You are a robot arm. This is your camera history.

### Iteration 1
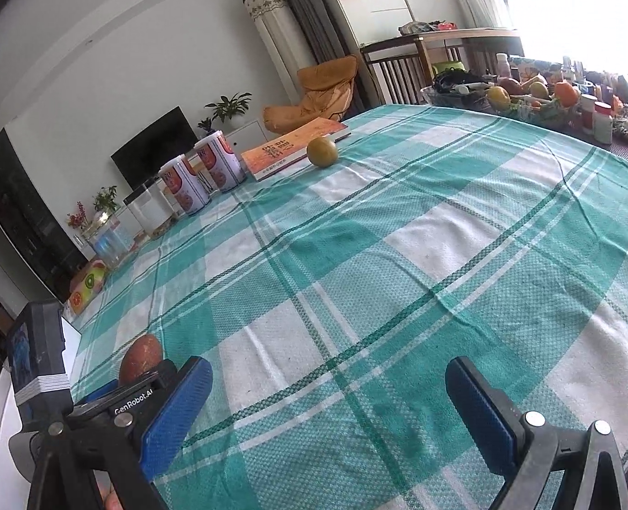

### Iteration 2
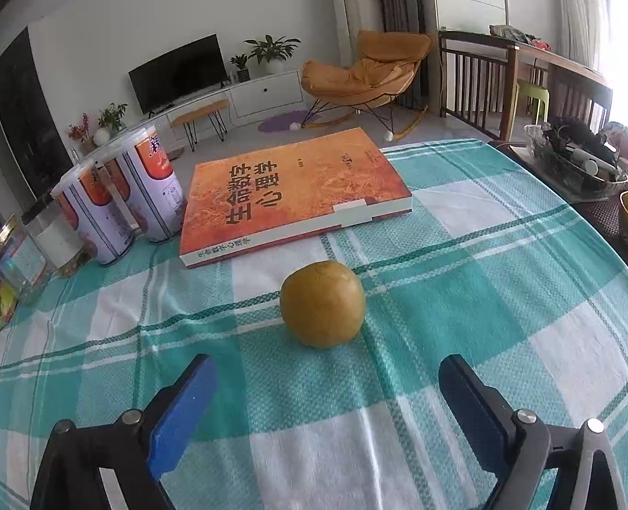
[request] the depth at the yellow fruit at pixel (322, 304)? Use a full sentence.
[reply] Looking through the camera, the yellow fruit at pixel (322, 304) is about 14.1 cm away.
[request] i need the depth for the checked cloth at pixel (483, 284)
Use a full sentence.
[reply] Looking through the camera, the checked cloth at pixel (483, 284) is about 17.1 cm away.
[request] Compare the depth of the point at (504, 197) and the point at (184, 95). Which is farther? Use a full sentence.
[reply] Between the point at (504, 197) and the point at (184, 95), the more distant from the lens is the point at (184, 95).
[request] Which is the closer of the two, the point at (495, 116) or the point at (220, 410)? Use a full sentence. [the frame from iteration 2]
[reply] Depth-wise, of the point at (495, 116) and the point at (220, 410), the nearer is the point at (220, 410).
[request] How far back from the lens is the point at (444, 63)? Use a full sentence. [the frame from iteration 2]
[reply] The distance from the camera to the point at (444, 63) is 147.3 cm.
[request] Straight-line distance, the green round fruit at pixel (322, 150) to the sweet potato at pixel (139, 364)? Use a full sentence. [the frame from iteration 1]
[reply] The 3D distance between the green round fruit at pixel (322, 150) and the sweet potato at pixel (139, 364) comes to 37.2 cm.
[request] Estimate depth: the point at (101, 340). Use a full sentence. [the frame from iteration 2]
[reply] From where the picture was taken, the point at (101, 340) is about 19.7 cm away.
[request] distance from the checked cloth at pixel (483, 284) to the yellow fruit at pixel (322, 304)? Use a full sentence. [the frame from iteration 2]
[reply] The vector from the checked cloth at pixel (483, 284) to the yellow fruit at pixel (322, 304) has a length of 11.8 cm.
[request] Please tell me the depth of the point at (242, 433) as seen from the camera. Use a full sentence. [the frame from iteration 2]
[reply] The scene depth at the point at (242, 433) is 13.0 cm.
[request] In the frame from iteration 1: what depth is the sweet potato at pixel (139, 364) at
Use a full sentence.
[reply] As far as I can tell, the sweet potato at pixel (139, 364) is 20.9 cm from the camera.
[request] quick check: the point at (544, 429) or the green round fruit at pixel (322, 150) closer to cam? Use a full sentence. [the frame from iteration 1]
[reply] Of the point at (544, 429) and the green round fruit at pixel (322, 150), the camera is closer to the point at (544, 429).
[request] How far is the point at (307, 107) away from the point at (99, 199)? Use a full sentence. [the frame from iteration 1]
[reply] The point at (307, 107) and the point at (99, 199) sit about 231.9 cm from each other.
